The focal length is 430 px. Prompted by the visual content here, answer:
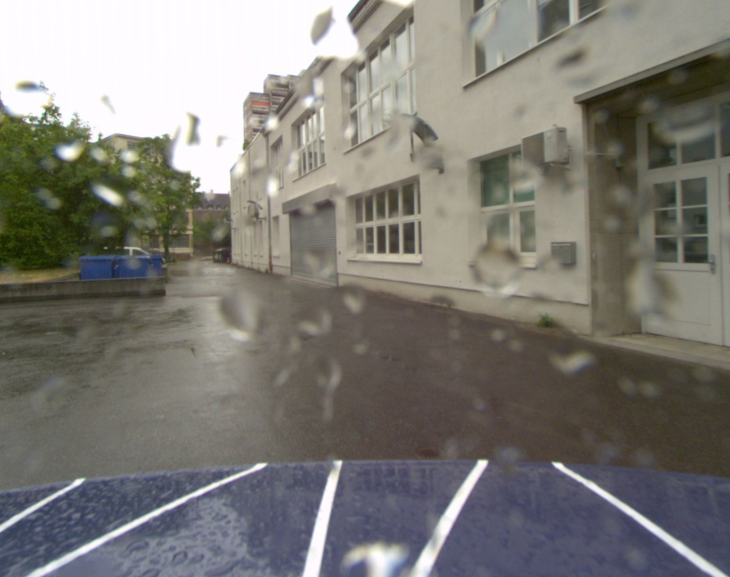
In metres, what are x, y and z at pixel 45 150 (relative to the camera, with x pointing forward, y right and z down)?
(21.18, -17.07, -7.29)

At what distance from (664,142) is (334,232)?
33.1ft

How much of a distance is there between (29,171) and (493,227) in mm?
19213

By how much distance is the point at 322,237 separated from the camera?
17.0 m

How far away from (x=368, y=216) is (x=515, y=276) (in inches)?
300

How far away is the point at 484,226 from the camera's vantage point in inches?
351

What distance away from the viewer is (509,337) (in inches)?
292

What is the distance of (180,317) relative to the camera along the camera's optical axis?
10.3 metres

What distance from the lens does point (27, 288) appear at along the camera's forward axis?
11238 millimetres

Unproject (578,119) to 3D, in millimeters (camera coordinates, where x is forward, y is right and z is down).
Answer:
(6291, 3102, -2487)

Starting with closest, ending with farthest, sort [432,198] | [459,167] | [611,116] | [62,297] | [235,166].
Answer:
[611,116] < [459,167] < [432,198] < [62,297] < [235,166]

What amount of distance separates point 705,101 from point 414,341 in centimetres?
505

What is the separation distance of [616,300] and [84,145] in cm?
2177

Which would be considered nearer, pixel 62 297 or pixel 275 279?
pixel 62 297

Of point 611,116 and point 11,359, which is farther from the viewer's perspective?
point 11,359

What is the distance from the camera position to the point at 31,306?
37.1 ft

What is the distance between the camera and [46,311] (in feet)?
35.9

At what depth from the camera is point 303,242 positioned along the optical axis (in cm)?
1942

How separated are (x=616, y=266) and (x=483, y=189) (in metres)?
3.17

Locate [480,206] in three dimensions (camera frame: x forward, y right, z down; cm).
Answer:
(886, 233, -170)

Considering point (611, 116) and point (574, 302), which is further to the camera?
point (574, 302)

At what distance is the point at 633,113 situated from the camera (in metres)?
5.89

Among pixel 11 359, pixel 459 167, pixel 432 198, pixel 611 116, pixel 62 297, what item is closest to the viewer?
pixel 611 116
